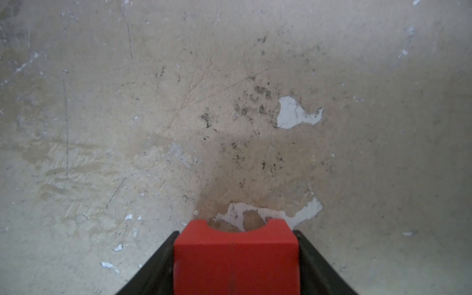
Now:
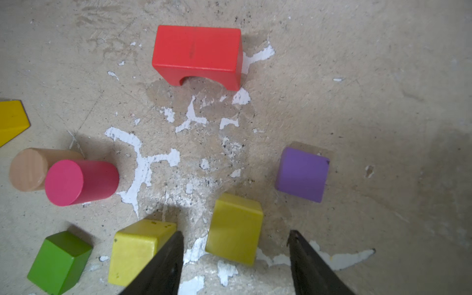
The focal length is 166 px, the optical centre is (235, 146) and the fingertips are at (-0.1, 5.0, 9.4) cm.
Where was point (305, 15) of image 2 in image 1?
[352, 150]
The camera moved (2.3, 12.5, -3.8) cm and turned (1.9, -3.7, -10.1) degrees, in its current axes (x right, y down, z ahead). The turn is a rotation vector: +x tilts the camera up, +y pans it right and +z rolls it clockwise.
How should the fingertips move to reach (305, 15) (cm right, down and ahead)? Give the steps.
Same point in image 1: (352, 150)
Lens distortion: small
Without the rotation = (352, 150) rotated by (-1.9, 3.7, 10.1) degrees = (366, 178)
Parallax in y = 178 - 15 = 163 px
Pixels from centre = 178 - 146 = 32 px
Depth = (focal length × move down - pixels from centre × move ahead) / parallax = (166 × 12.5 - 32 × (-3.8)) / 163 = (2075 - (-121.6)) / 163 = 2196.6 / 163 = 13.5 cm
Right of the camera ≈ 5.7 cm
Down from the camera ≈ -10.0 cm
From the fingertips = (right, down, depth) - fingertips = (5.7, -10.0, 13.5) - (-0.1, 5.0, 9.4) = (5.8, -15.0, 4.1) cm
Would closing now pinch that exact spot? no
